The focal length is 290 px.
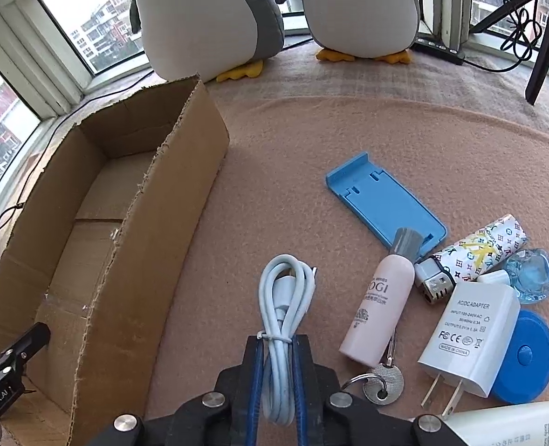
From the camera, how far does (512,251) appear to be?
122 millimetres

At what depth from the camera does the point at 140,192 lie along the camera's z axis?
0.128m

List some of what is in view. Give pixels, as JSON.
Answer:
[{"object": "glossy white cable", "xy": [283, 315]}]

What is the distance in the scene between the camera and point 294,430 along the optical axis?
112mm

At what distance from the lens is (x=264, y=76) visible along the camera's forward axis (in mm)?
293

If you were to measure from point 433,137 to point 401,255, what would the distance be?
0.116m

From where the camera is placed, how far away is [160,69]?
30.8 centimetres

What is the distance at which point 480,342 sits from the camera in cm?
8.5

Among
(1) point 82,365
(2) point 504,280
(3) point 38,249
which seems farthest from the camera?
(3) point 38,249

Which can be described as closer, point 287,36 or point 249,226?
point 249,226

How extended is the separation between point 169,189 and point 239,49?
218 mm

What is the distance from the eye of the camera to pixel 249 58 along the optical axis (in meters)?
0.291

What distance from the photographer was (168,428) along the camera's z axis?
0.059 m

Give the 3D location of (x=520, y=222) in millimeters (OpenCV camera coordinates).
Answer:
(159, -9, 137)

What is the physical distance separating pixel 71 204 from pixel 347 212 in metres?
0.252

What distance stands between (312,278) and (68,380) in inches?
7.53

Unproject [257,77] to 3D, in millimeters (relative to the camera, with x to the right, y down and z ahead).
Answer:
(-19, -165, 294)

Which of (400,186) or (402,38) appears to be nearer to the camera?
(400,186)
